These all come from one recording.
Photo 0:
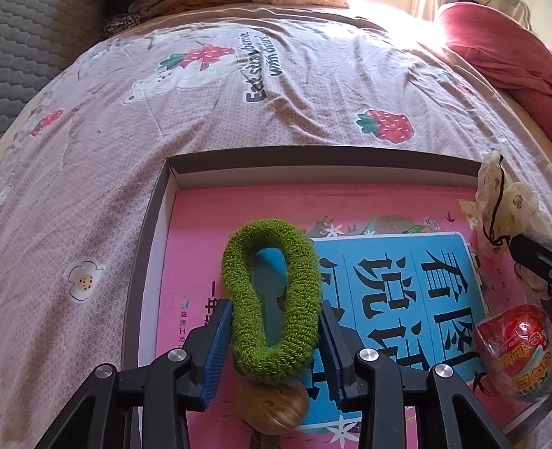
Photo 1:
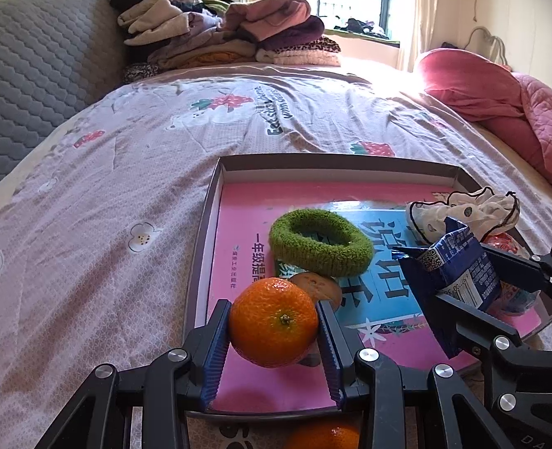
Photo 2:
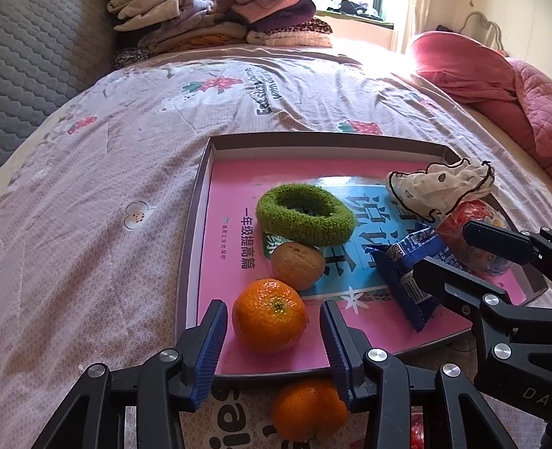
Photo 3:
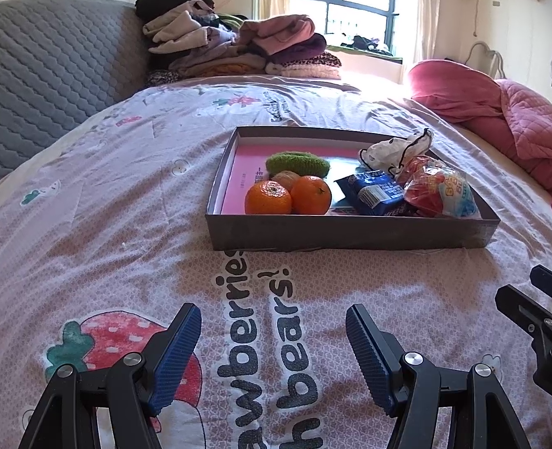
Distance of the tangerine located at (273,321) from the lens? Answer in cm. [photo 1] 9.6 cm.
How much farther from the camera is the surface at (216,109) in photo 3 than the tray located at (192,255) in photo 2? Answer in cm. 35.0 cm.
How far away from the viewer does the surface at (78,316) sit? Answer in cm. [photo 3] 13.4 cm.
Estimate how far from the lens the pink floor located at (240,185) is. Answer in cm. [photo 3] 28.0 cm.
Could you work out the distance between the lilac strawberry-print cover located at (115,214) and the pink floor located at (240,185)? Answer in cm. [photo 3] 14.3 cm.
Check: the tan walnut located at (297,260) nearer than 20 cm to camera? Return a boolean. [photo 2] True
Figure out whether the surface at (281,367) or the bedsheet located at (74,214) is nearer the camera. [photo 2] The surface at (281,367).
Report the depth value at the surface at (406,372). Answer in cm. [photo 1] 6.8 cm.
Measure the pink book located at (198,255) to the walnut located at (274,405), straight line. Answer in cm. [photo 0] 10.3 cm.
